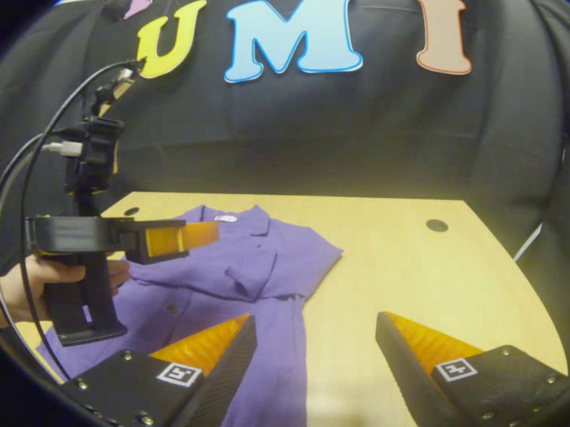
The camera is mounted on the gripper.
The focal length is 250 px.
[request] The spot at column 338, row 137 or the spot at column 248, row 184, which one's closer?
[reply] The spot at column 338, row 137.
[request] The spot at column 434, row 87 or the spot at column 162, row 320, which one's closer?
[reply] The spot at column 162, row 320.
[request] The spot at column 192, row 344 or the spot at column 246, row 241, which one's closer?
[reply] The spot at column 192, row 344.
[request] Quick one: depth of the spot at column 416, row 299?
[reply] ~30.9 cm.
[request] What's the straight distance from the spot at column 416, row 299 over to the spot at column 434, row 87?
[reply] ~52.3 cm.
